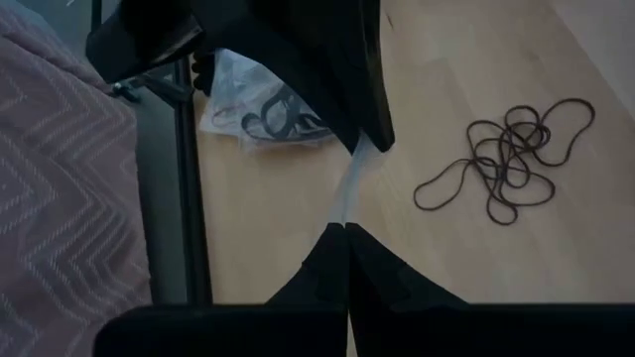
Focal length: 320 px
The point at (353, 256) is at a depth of 8 cm.
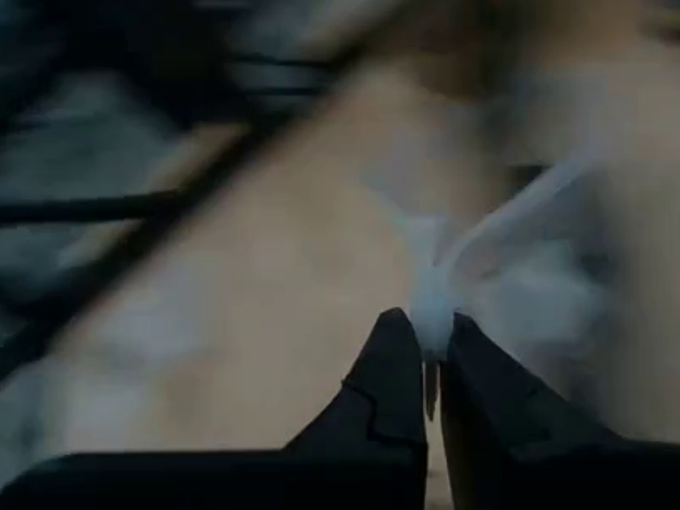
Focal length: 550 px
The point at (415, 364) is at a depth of 8 cm.
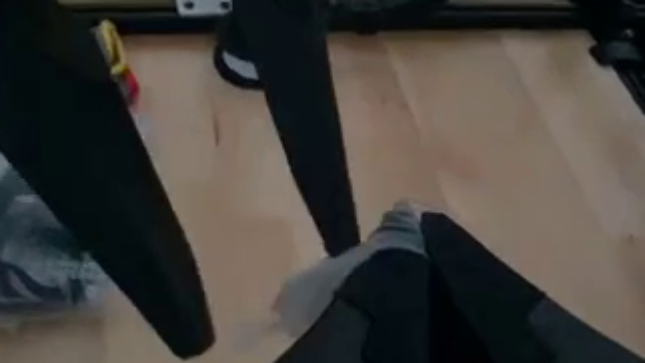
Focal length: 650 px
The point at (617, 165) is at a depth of 57 cm.
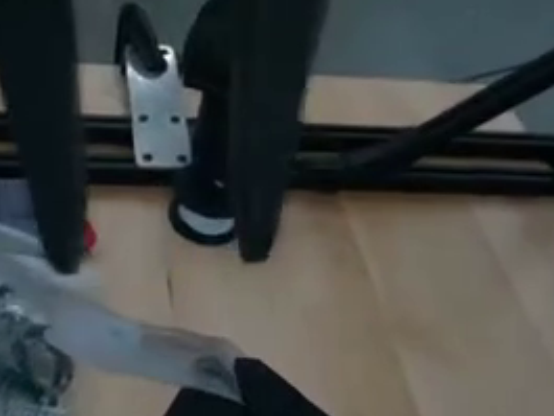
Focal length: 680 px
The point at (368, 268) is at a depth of 59 cm.
